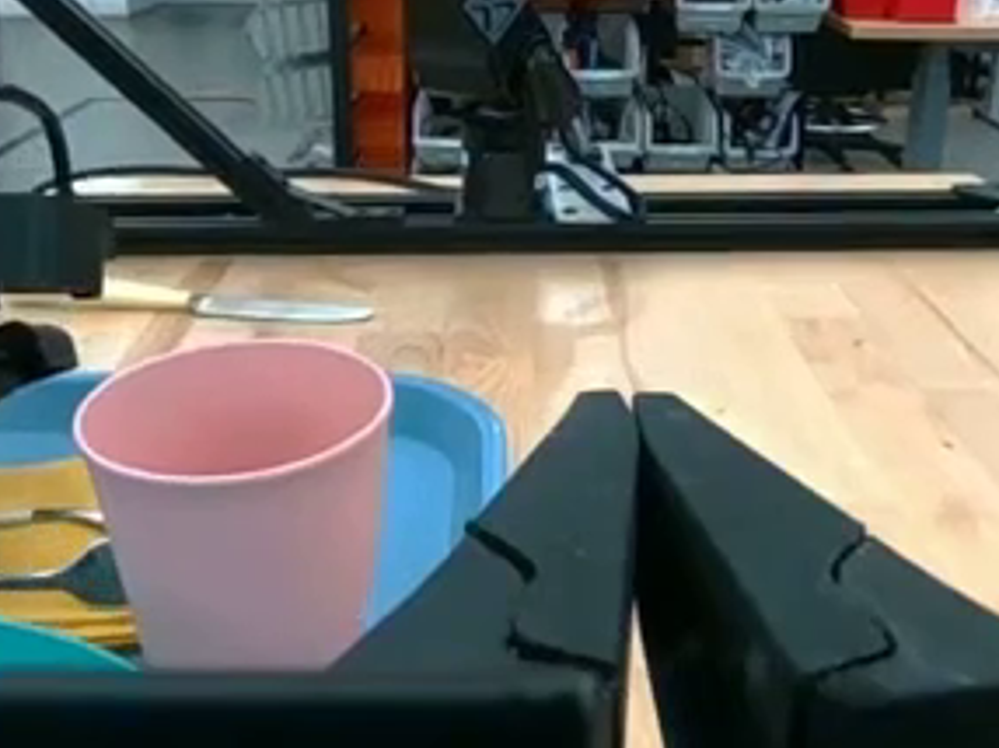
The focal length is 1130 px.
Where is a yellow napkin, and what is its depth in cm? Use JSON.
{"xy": [22, 550], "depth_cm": 38.6}
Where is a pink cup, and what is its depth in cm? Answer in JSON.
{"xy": [232, 431], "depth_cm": 31.5}
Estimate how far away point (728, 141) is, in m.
2.177
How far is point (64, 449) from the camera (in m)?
0.461
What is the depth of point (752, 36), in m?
2.079
